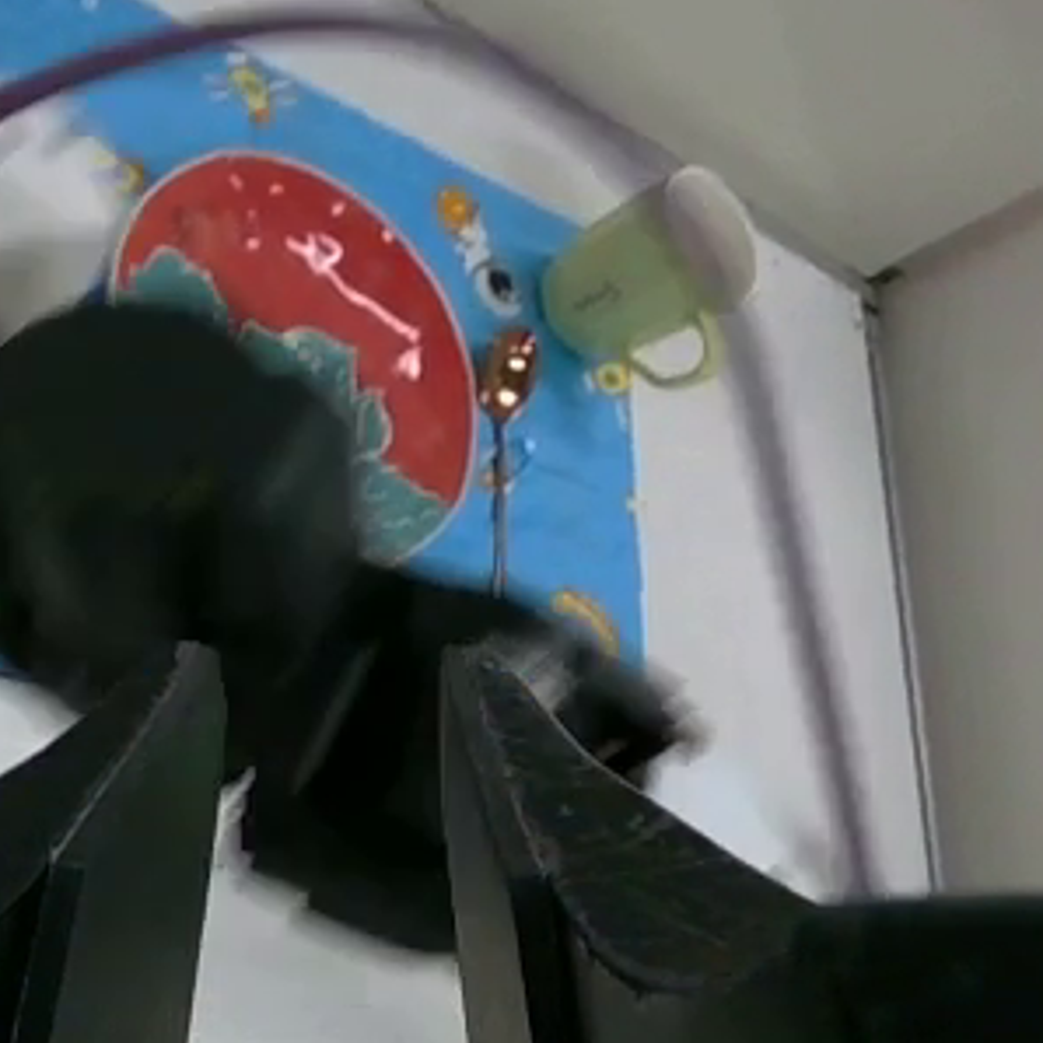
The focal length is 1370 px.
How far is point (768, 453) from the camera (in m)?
0.936
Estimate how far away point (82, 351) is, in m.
0.272
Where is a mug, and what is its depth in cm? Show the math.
Position in the image: (666, 264)
Edges: (592, 358), (743, 207)
Size in pixels = sqrt((743 - 592)^2 + (358 - 207)^2) = 214 px
True size ≈ 12.1 cm
Distance = focal length * true size / size in pixels = 1370 * 12.1 / 214 = 77.5 cm
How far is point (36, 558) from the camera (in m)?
0.268
